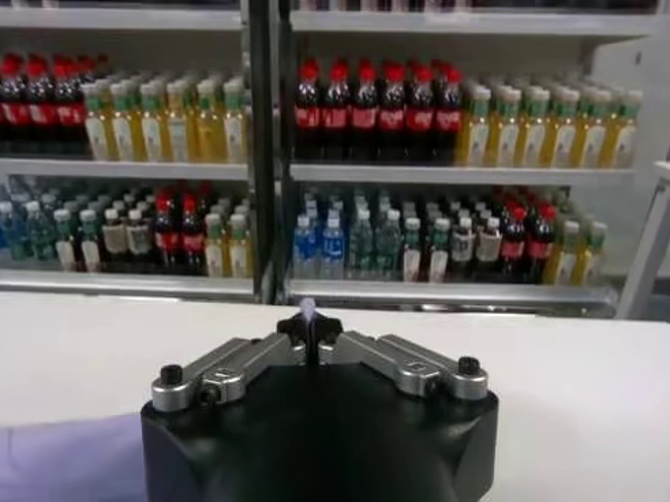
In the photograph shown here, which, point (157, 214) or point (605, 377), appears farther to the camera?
point (157, 214)

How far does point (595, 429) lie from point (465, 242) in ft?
3.170

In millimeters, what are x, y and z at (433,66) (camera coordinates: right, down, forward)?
(275, -519, 1282)

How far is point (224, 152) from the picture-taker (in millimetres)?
1198

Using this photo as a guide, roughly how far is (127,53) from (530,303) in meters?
1.402

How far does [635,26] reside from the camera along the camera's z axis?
1.081 m

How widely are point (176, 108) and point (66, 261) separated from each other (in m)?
0.563

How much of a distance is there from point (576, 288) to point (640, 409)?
1063mm

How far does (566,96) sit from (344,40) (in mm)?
627

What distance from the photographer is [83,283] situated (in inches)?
48.54

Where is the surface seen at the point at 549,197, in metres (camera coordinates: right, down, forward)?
(0.660, -0.166, 1.412)

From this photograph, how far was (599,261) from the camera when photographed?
128.1 cm

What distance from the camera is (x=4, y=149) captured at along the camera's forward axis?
119.4cm

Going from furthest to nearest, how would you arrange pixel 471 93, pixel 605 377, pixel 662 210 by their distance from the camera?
pixel 471 93 > pixel 662 210 > pixel 605 377

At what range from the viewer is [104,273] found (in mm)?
1287

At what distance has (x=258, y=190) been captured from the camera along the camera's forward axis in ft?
3.708

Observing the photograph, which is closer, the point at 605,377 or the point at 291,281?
the point at 605,377

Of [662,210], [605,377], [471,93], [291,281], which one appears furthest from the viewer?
[291,281]

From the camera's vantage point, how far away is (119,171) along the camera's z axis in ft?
3.854

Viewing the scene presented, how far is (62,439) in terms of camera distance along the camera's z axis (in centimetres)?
27.6

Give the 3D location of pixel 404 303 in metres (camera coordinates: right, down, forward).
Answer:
(0.192, 0.146, 1.262)

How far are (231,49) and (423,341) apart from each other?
1.269m

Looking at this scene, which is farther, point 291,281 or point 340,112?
point 291,281
